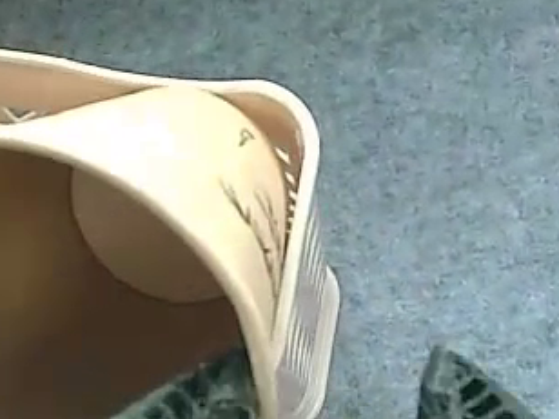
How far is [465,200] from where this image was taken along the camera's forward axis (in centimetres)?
33.8

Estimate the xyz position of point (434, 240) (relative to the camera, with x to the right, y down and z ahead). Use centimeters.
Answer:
(6.4, 1.3, 33.4)

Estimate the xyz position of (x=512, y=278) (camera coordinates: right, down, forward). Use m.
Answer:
(0.094, 0.028, 0.325)

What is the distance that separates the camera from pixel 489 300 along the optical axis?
0.32 meters

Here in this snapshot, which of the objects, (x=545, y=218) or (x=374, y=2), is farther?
(x=374, y=2)

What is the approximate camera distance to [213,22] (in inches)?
14.81

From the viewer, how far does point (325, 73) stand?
0.36 meters

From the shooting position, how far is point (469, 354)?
0.32m

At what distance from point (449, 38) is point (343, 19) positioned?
4.8 cm

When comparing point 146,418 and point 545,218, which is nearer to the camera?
point 146,418

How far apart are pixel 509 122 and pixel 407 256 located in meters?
0.07

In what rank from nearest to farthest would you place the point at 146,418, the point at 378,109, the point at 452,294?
the point at 146,418 → the point at 452,294 → the point at 378,109

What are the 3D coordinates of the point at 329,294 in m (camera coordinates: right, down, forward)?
(0.020, 0.034, 0.327)

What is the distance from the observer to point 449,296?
1.069 feet

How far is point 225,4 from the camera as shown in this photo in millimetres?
378

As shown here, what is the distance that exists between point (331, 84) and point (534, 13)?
9.6cm

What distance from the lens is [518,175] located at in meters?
0.34

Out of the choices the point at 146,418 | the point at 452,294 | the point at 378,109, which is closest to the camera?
the point at 146,418

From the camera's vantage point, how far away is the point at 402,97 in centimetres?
35.6

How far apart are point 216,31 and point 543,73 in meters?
0.15

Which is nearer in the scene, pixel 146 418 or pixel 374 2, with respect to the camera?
pixel 146 418

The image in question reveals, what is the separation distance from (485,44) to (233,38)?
113mm

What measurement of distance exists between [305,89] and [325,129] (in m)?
0.02
